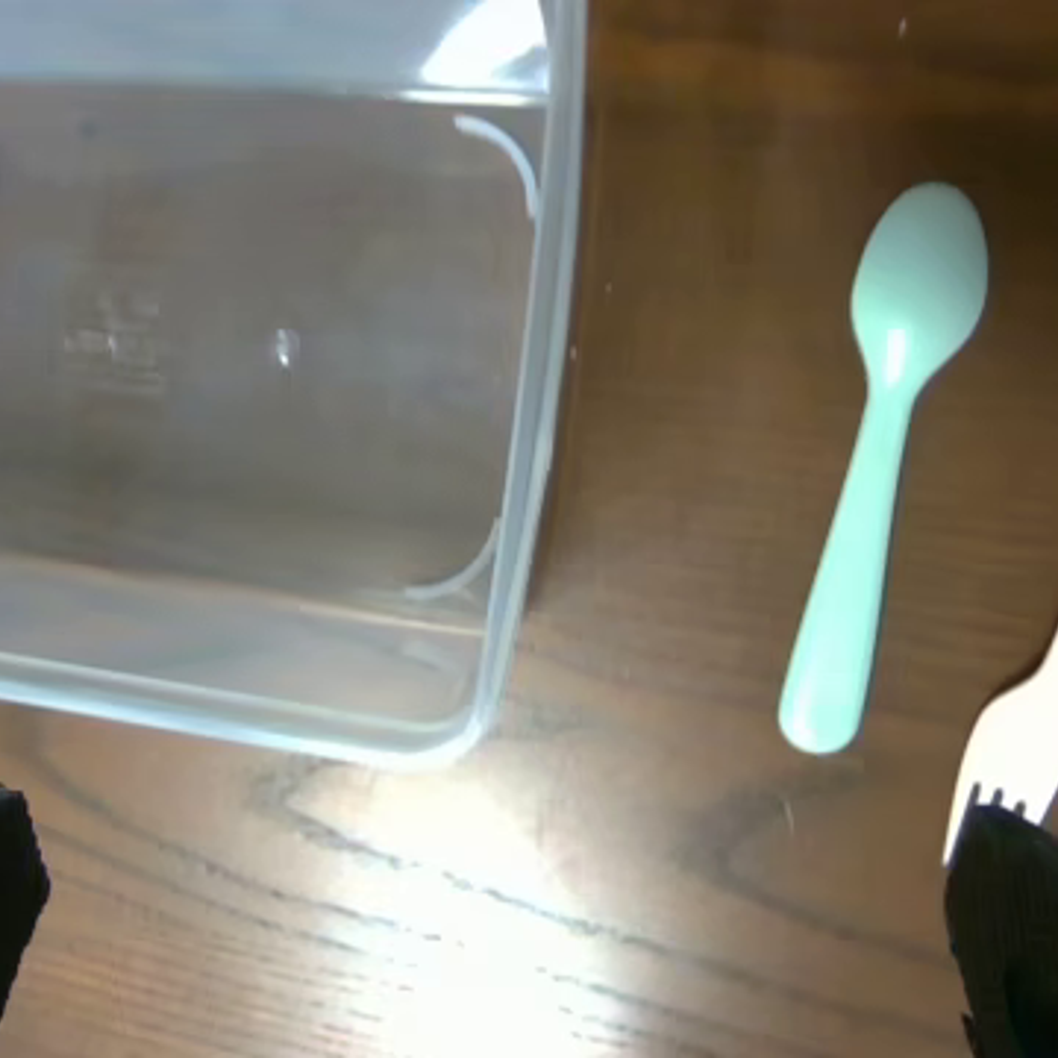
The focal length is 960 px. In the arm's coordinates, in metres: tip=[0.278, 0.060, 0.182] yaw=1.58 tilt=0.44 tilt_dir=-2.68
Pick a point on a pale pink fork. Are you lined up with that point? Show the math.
Pale pink fork: pixel (1021, 750)
Going straight down, the gripper lands at: (613, 621)
Error right in the image ≈ 0.111 m
Error up in the image ≈ -0.031 m
Image right, in the arm's axes = (cos(yaw), sin(yaw)) = (cos(1.58), sin(1.58)) = (-0.009, 1.000)
Image up, in the arm's axes = (-sin(yaw), cos(yaw)) = (-1.000, -0.009)
Move = error right · image right + error up · image up = 0.111 · (-0.009, 1.000) + (-0.031) · (-1.000, -0.009) = (0.030, 0.111) m
Goal = tip + move = (0.278, 0.060) + (0.030, 0.111) = (0.308, 0.171) m
Length of the move = √(0.030² + 0.111²) = 0.115 m
Lined up (within 0.02 m)? 0.115 ≥ 0.02, so no
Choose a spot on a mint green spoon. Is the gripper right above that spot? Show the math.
Mint green spoon: pixel (921, 274)
Going straight down, the gripper lands at: (613, 621)
Error right in the image ≈ 0.081 m
Error up in the image ≈ 0.096 m
Image right, in the arm's axes = (cos(yaw), sin(yaw)) = (cos(1.58), sin(1.58)) = (-0.009, 1.000)
Image up, in the arm's axes = (-sin(yaw), cos(yaw)) = (-1.000, -0.009)
Move = error right · image right + error up · image up = 0.081 · (-0.009, 1.000) + 0.096 · (-1.000, -0.009) = (-0.097, 0.080) m
Goal = tip + move = (0.278, 0.060) + (-0.097, 0.080) = (0.181, 0.140) m
Length of the move = √((-0.097)² + 0.080²) = 0.126 m
Lined up (within 0.02 m)? 0.126 ≥ 0.02, so no
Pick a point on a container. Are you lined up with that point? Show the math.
Container: pixel (60, 283)
Going straight down, the gripper lands at: (613, 621)
Error right in the image ≈ -0.182 m
Error up in the image ≈ 0.107 m
Image right, in the arm's axes = (cos(yaw), sin(yaw)) = (cos(1.58), sin(1.58)) = (-0.009, 1.000)
Image up, in the arm's axes = (-sin(yaw), cos(yaw)) = (-1.000, -0.009)
Move = error right · image right + error up · image up = -0.182 · (-0.009, 1.000) + 0.107 · (-1.000, -0.009) = (-0.105, -0.183) m
Goal = tip + move = (0.278, 0.060) + (-0.105, -0.183) = (0.173, -0.123) m
Length of the move = √((-0.105)² + (-0.183)²) = 0.211 m
Lined up (within 0.02 m)? 0.211 ≥ 0.02, so no
